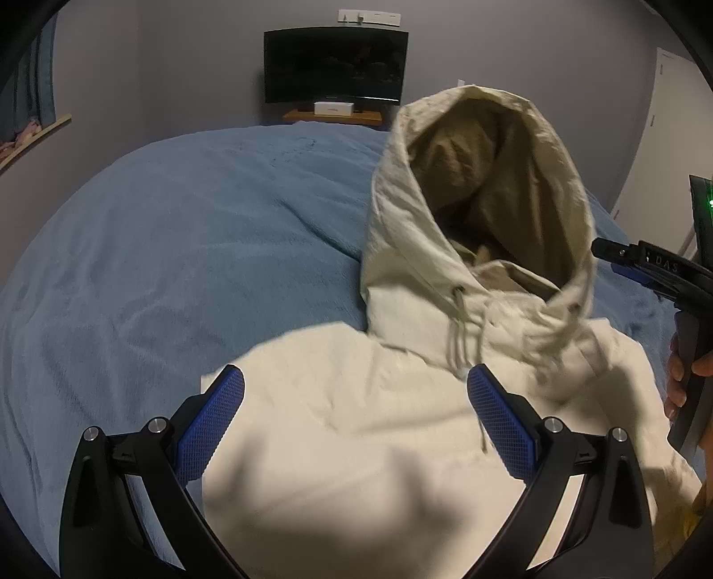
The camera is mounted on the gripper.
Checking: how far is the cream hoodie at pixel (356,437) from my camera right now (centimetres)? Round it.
19 cm
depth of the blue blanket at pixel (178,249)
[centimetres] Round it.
32 cm
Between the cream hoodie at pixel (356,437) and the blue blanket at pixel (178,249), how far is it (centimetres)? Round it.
33 cm
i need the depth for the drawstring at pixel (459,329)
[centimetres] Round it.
23 cm
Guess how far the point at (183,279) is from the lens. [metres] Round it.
0.28 m
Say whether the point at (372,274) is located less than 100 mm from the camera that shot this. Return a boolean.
False
